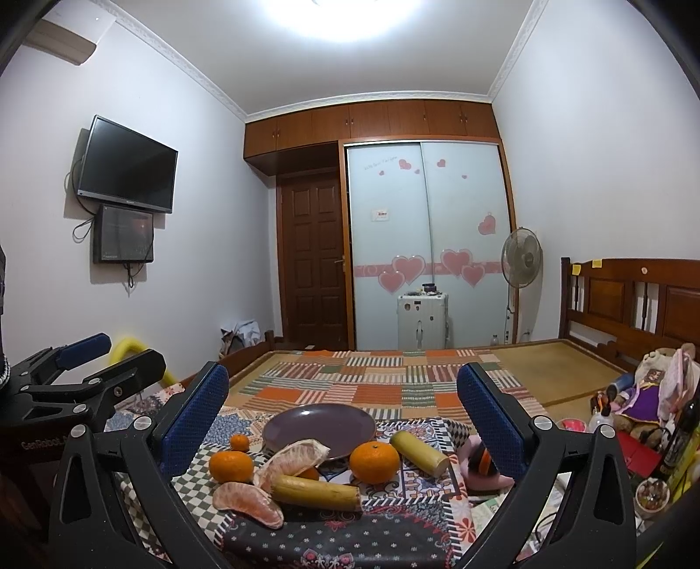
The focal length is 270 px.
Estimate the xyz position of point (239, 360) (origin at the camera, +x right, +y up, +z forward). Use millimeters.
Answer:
(-507, -345, 1246)

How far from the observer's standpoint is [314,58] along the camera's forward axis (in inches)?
61.97

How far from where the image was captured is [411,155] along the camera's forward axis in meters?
2.166

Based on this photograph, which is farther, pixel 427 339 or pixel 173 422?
pixel 427 339

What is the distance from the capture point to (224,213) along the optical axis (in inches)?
84.78

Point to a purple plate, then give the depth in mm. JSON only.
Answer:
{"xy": [320, 427], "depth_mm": 444}

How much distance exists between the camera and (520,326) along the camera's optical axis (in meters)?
1.857

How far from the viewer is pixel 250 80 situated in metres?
1.742

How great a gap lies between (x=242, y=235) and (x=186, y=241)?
84.0cm

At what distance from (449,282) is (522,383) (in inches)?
54.82

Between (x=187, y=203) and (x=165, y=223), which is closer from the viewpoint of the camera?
(x=165, y=223)

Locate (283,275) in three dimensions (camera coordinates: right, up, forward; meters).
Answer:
(-0.675, 0.175, 3.075)

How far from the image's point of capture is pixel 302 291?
304.8cm

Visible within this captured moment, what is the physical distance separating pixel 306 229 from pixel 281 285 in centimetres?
70.9

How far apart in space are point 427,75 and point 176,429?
2.724 metres

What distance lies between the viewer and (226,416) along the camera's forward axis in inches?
19.66

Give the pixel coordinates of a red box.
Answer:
[639,455]

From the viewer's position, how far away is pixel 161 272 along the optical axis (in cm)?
142.6
